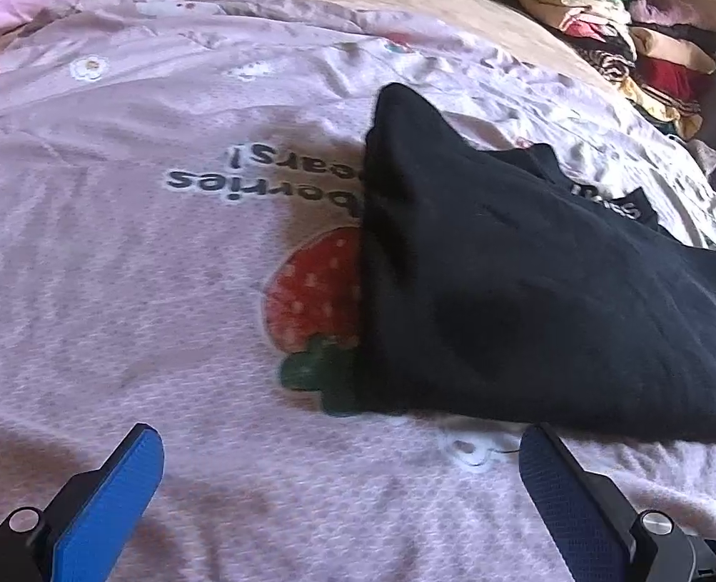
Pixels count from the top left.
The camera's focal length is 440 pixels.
Tell me if the black garment @ [547, 291] is farther away than the strawberry-print bedspread @ [53, 283]. Return a boolean.
Answer:
true
Would you say point [670, 46] is behind point [538, 214], depth-wise, from the camera's view? Return a boolean.
Answer:
true
Is point [93, 276] nearer the camera than point [213, 112] is? Return a boolean.
Answer:
true
Please determine whether point [341, 365] is closer to the camera than point [348, 488]. Return a boolean.
Answer:
false
Can you tell how far point [450, 129] is from the camera? Measure in cm.
Answer:
28.4
Now find how far the black garment @ [547, 291] is from point [348, 488]. Measure in cm.
Answer:
14.4
distance from the strawberry-print bedspread @ [53, 283] to point [450, 129]? Measure in cm.
Answer:
25.8
